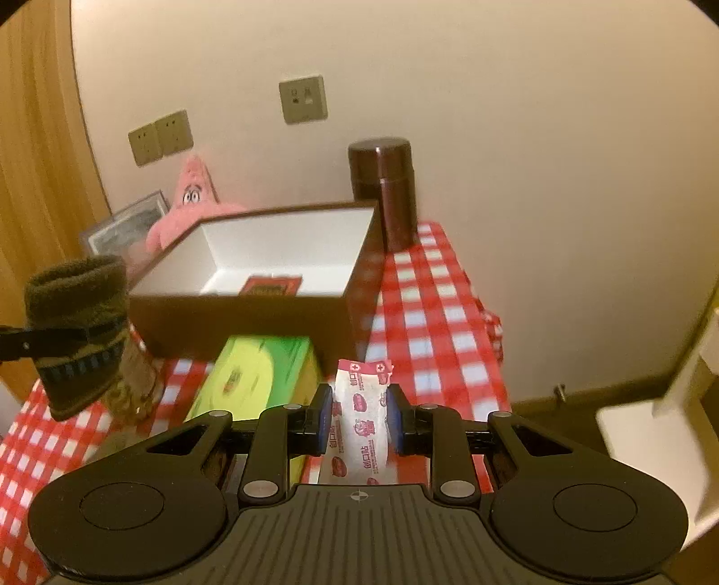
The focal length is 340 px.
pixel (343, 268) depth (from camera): 574 mm.
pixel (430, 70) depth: 505 mm.
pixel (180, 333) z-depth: 398 mm.
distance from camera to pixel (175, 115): 552 mm.
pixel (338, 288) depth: 530 mm.
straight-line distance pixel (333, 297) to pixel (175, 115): 594 mm.
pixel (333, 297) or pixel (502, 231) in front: Pixel (333, 297).
